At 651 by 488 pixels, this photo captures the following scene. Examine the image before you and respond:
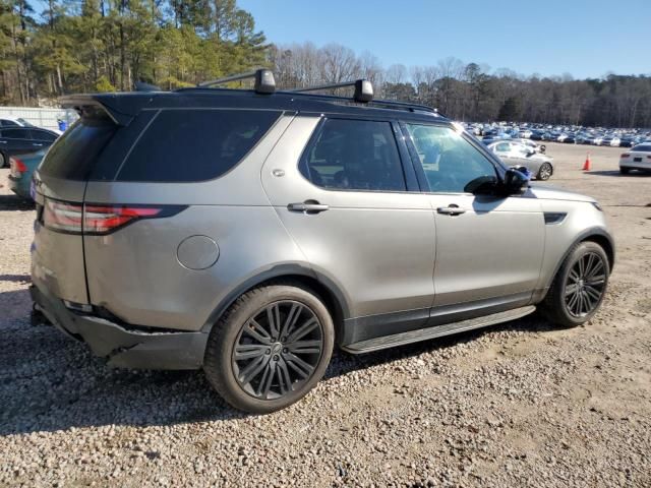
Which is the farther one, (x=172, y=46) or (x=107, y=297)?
(x=172, y=46)

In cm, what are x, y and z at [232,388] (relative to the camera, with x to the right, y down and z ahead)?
(-53, 82, 283)

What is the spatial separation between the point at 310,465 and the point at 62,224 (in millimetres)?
1801

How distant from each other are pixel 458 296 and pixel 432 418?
0.97 m

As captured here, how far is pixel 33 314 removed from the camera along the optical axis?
3.22 metres

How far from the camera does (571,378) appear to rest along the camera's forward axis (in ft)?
11.7

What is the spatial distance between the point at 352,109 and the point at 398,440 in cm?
206

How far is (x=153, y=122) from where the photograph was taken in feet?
8.70

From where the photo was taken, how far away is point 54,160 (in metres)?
2.95

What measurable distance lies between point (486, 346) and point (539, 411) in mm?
973

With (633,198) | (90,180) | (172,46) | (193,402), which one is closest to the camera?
(90,180)

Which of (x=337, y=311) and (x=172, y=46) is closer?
(x=337, y=311)

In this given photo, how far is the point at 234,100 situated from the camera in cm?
289

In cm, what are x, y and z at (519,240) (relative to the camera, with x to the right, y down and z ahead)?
(150, -3, 389)

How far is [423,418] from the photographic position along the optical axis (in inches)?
119

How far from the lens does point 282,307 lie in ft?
9.68

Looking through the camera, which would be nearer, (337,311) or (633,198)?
(337,311)

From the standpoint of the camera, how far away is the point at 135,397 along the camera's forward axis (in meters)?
3.12

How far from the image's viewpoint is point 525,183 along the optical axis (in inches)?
149

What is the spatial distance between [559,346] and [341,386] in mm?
1983

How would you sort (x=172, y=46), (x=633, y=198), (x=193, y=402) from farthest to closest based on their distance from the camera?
(x=172, y=46)
(x=633, y=198)
(x=193, y=402)

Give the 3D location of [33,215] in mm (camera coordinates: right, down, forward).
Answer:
(-5341, -529, 9148)

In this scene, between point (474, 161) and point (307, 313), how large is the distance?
1833mm
